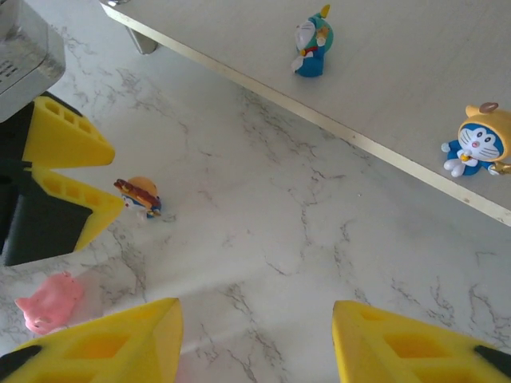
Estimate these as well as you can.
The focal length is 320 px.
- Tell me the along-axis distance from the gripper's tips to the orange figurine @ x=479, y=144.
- 9.8 cm.
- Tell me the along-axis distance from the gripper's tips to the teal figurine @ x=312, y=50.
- 18.4 cm.
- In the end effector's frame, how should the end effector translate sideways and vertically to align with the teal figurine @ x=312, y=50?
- Right 3.9 cm / up 7.2 cm.
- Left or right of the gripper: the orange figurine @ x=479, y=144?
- Right.
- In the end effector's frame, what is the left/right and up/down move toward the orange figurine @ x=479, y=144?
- Right 12.1 cm / up 2.6 cm.
